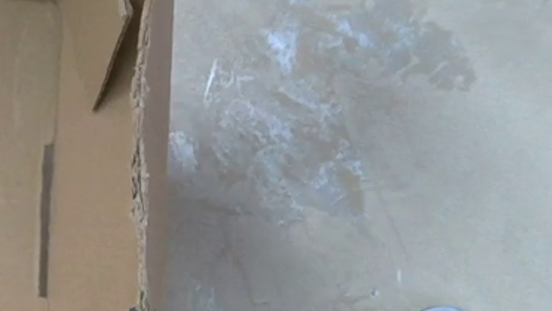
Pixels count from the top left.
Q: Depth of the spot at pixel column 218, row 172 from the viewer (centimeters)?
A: 29.2 centimeters.
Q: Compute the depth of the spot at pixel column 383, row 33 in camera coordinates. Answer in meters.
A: Roughly 0.328 meters.
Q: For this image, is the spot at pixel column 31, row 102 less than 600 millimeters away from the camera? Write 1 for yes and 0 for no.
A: 1
